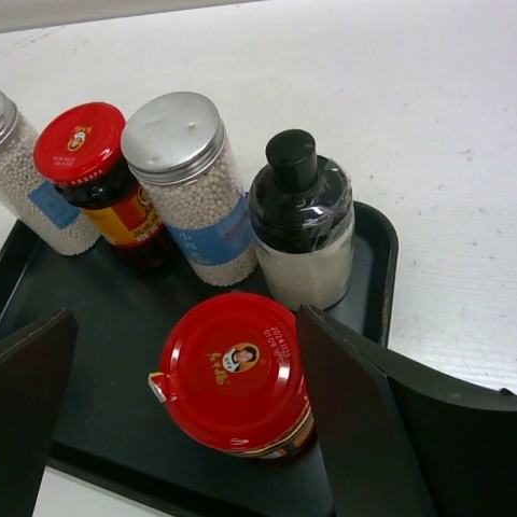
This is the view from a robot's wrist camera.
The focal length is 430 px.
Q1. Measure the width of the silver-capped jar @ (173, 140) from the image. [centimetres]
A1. 5.2cm.

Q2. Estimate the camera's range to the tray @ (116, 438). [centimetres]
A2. 31.0cm.

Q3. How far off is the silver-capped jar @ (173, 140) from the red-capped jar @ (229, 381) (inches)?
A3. 5.1in.

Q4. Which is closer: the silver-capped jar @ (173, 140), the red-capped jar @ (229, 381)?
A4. The red-capped jar.

